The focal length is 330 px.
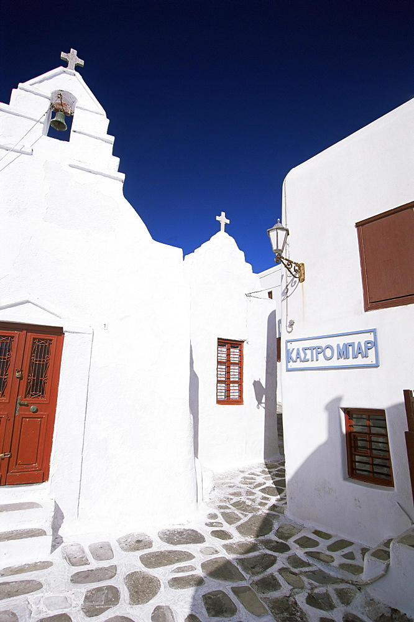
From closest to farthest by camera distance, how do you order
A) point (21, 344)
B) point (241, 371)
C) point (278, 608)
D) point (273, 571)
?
1. point (278, 608)
2. point (273, 571)
3. point (21, 344)
4. point (241, 371)

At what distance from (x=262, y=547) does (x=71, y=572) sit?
235cm

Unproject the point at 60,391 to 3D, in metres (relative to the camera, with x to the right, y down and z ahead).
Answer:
(-2.04, 1.12, 4.61)

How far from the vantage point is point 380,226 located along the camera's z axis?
5039 mm

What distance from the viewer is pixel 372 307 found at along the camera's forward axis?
16.1 ft

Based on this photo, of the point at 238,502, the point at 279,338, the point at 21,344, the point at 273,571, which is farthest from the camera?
the point at 279,338

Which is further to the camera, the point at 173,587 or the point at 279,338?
the point at 279,338

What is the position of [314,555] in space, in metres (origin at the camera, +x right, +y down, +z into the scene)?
(1.36, 3.08, 4.18)

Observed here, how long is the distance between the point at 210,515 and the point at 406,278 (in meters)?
4.62

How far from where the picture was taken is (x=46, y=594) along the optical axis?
124 inches

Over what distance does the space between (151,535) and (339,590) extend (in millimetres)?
2356

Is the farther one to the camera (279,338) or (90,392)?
(279,338)

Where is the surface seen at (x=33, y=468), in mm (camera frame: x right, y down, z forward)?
(-2320, 2104, 4418)

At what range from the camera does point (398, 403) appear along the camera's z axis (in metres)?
4.39

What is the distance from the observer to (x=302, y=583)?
3535 millimetres

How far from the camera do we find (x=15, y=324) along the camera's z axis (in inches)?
181

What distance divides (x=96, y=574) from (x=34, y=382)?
246 centimetres

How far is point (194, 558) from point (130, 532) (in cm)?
105

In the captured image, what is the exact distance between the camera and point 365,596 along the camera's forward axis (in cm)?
330

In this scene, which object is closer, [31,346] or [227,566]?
[227,566]

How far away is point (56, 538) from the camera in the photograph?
4.14 metres

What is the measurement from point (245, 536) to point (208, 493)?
1.51 meters

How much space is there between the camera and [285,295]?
20.8 feet
